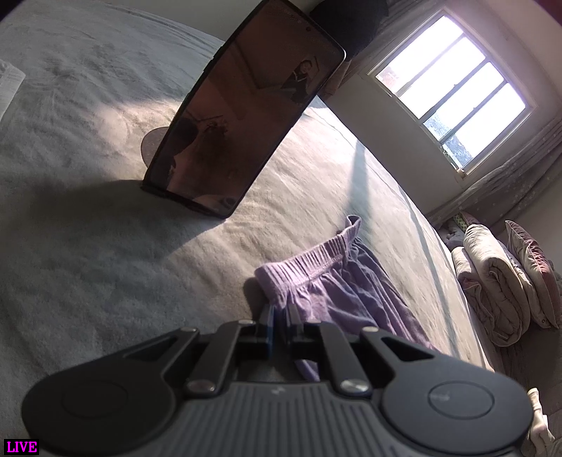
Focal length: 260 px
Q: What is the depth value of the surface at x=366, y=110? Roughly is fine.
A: Approximately 86 inches
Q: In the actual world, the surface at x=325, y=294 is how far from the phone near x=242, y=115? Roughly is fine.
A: Approximately 6 inches
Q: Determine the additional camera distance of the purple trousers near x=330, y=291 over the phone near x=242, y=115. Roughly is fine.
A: Approximately 2 inches
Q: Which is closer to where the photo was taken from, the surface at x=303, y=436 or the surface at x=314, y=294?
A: The surface at x=303, y=436
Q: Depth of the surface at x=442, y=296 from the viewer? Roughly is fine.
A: Approximately 23 inches
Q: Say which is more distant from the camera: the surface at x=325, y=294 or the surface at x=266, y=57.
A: The surface at x=325, y=294
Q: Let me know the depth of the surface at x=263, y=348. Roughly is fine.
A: Approximately 4 inches
